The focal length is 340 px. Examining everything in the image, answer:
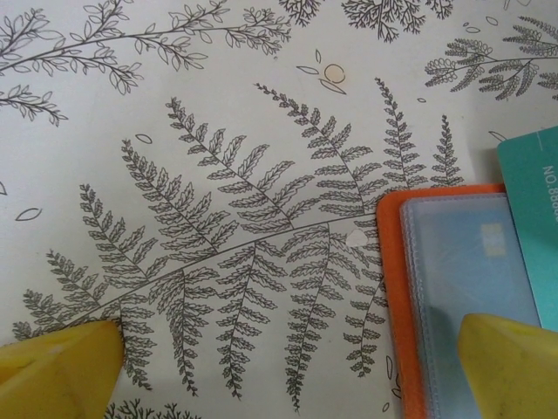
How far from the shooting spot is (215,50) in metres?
0.114

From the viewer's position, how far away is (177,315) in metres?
0.100

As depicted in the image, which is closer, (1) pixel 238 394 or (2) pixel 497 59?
(1) pixel 238 394

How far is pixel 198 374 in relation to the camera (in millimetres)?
98

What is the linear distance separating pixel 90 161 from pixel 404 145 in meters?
0.103

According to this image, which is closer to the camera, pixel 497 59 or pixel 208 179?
pixel 208 179

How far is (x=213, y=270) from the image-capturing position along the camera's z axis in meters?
0.103

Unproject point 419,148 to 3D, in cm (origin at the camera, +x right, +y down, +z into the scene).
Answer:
(4.9, -2.2, 12.0)

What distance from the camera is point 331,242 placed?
110 millimetres

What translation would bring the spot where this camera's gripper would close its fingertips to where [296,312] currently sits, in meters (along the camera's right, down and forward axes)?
(0.003, -0.003, 0.011)

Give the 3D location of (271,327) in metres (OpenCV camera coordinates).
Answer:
(-0.003, 0.036, 0.103)

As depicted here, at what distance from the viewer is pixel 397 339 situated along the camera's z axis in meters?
0.107

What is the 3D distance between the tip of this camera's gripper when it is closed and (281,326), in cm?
1.0

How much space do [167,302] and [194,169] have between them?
4.1cm

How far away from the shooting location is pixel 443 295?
0.107 meters

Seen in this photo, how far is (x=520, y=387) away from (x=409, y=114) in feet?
0.289

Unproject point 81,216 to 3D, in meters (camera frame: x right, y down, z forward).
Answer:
(-0.059, 0.002, 0.099)

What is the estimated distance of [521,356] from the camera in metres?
0.070

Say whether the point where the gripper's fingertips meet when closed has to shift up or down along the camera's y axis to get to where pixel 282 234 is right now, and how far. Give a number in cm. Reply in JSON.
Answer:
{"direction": "up", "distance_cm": 2.7}

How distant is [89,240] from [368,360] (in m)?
0.092

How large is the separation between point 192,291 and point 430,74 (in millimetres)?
114

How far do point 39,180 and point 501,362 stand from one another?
13.1 cm

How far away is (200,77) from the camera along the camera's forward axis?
0.112 metres

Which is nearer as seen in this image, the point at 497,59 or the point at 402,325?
the point at 402,325

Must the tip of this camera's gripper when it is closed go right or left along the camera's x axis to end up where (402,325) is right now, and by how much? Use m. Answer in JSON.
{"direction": "right", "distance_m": 0.036}
